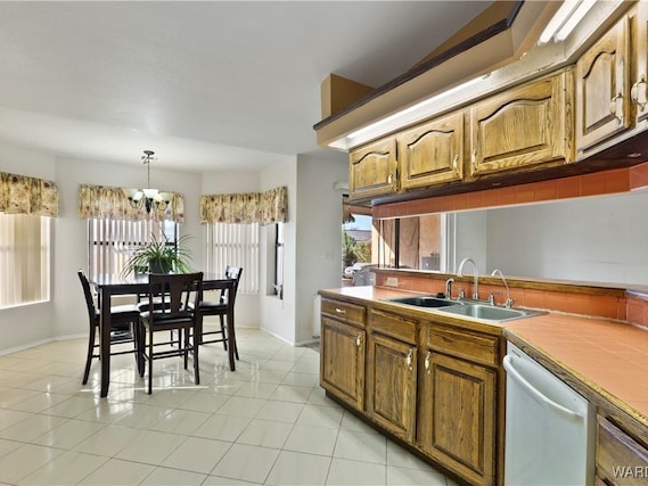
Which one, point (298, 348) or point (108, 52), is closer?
point (108, 52)

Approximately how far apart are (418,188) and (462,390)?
128 centimetres

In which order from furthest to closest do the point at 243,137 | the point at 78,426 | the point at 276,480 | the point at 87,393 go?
the point at 243,137, the point at 87,393, the point at 78,426, the point at 276,480

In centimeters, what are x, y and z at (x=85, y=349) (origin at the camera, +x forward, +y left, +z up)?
(403, 295, -132)

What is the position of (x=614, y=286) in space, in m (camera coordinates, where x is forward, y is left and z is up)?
(1.80, -1.50, -0.22)

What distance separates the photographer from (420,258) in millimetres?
3376

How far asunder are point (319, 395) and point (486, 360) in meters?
1.69

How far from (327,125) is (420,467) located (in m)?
2.27

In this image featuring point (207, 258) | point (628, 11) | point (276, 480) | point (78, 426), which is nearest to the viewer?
point (628, 11)

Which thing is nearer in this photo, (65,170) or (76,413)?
(76,413)

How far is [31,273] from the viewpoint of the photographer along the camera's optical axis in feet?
13.5

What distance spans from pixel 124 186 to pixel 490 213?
4.81 meters

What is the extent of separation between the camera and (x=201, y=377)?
324 cm

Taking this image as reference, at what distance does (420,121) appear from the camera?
222cm

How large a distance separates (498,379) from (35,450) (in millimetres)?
2722

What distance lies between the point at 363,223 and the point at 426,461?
3930 mm

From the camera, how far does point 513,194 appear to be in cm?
219

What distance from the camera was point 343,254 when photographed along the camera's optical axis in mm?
4928

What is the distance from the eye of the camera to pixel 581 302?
6.06ft

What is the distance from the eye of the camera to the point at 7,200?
146 inches

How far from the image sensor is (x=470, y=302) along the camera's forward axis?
7.59 feet

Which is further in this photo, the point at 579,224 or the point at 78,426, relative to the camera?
the point at 579,224

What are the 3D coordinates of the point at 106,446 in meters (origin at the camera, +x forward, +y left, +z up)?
(2.07, 1.38, -1.29)
